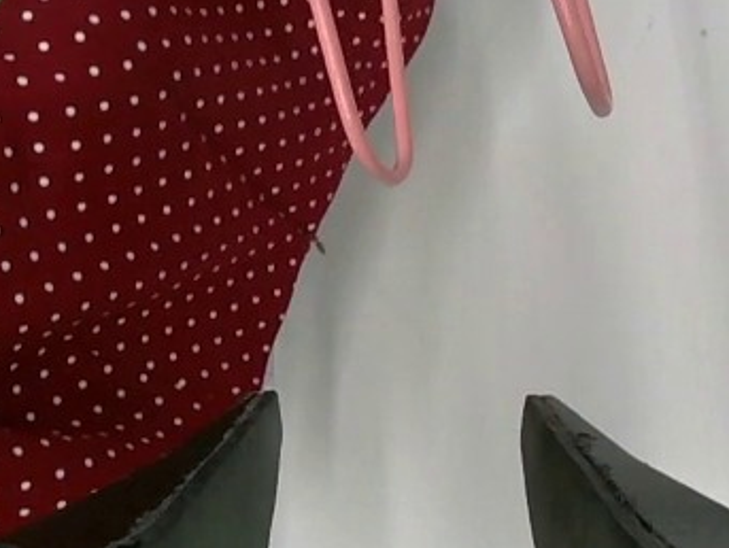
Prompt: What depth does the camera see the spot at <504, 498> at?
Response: 48.9 cm.

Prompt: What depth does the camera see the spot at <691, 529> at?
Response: 8.1 cm.

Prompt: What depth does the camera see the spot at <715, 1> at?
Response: 51.3 cm.

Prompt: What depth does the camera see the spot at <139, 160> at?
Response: 33.1 cm.

